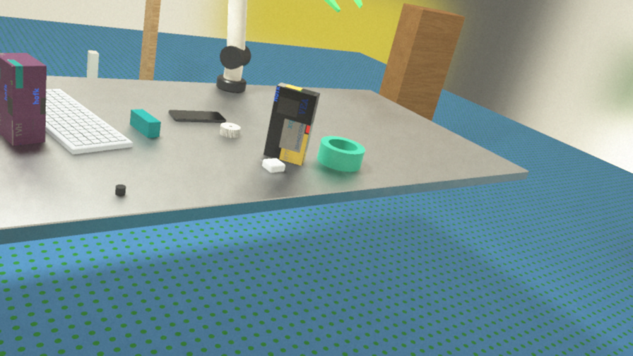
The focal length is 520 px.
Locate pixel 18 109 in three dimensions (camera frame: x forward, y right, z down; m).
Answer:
(1.004, -0.573, -0.132)

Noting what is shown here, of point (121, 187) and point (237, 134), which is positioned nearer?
point (121, 187)

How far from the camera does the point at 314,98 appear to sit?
119.5 cm

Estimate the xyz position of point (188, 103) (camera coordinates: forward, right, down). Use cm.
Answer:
(150.0, -36.8, -21.4)

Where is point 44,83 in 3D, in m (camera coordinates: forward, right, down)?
(1.021, -0.532, -0.184)

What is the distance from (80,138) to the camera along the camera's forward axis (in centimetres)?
108.9

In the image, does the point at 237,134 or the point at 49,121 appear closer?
the point at 49,121

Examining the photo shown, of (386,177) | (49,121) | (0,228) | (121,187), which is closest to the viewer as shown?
(0,228)

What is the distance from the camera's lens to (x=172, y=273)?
190.6cm

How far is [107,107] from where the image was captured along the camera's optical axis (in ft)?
4.376

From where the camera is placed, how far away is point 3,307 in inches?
62.02

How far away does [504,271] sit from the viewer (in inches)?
97.27

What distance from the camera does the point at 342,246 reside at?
2.349m

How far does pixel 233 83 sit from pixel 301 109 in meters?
0.544

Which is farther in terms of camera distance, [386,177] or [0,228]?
[386,177]

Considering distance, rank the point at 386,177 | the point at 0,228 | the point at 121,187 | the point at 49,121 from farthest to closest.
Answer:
the point at 386,177 → the point at 49,121 → the point at 121,187 → the point at 0,228

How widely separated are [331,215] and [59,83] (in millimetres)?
1485

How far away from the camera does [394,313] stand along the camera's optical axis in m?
1.978

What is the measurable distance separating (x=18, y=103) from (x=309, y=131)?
1.981 ft

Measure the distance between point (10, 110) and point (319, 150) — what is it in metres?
0.673

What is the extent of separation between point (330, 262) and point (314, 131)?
848mm

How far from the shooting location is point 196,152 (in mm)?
1193

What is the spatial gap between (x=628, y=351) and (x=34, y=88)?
2269 millimetres
